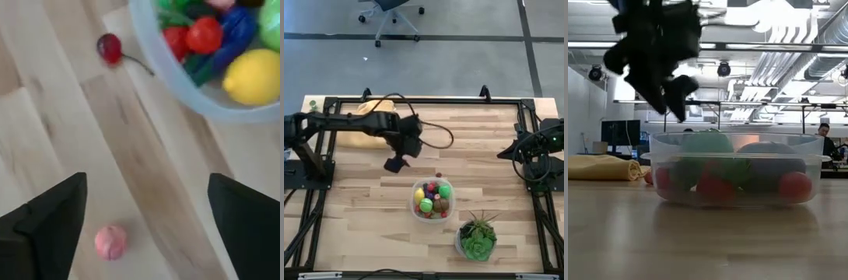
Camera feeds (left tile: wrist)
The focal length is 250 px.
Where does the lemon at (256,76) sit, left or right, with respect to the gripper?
right
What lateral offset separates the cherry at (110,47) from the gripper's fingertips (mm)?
left by 28 mm
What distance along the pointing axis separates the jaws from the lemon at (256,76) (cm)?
9.0 cm
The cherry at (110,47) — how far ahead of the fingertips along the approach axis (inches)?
5.1 in
